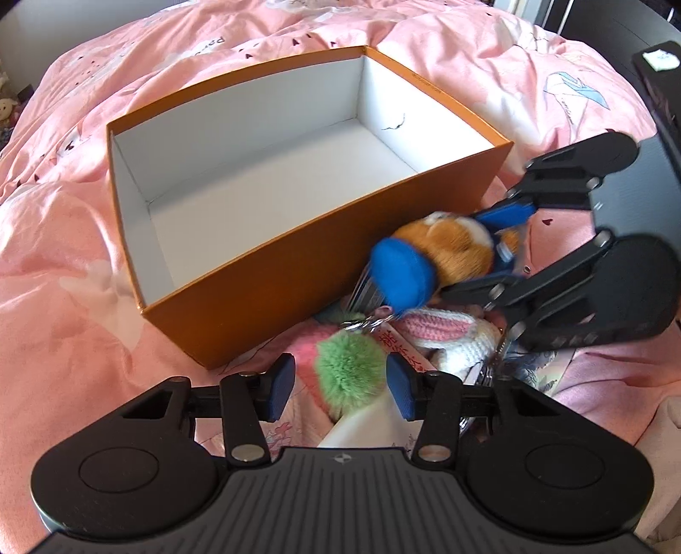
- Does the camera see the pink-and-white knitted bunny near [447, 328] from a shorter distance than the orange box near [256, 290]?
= No.
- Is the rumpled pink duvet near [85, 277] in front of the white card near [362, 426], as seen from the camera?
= No.
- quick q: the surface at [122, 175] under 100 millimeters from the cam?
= No.
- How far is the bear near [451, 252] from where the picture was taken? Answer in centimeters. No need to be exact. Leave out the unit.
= 17
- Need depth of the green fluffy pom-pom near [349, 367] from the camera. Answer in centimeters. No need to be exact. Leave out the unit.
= 19
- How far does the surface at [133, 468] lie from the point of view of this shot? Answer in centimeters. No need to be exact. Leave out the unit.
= 5
